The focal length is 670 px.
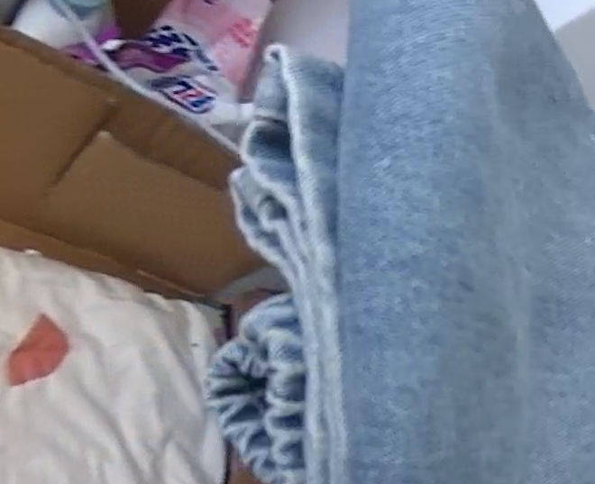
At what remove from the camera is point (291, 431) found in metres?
0.125

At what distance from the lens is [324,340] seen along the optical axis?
12.2cm

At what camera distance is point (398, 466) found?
11.0cm

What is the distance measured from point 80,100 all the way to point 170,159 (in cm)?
9.4

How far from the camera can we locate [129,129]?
1.696ft

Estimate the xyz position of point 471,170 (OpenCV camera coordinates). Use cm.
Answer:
(3.4, -1.5, 12.9)

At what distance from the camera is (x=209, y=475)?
0.601 metres

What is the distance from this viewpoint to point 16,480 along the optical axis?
1.571 ft

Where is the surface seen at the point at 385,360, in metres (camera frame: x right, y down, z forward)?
(0.016, 0.021, 0.117)

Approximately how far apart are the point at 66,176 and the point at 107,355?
167 mm

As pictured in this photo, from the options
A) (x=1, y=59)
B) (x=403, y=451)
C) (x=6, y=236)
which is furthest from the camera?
(x=6, y=236)

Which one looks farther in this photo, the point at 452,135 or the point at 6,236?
the point at 6,236

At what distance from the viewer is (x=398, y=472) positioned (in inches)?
4.30

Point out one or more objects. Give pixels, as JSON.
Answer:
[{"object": "light blue denim garment", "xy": [498, 281]}]

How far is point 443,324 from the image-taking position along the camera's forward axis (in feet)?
0.391

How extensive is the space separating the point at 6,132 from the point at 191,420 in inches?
12.47

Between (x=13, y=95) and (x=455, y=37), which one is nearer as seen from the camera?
(x=455, y=37)

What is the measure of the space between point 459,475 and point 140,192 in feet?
1.657
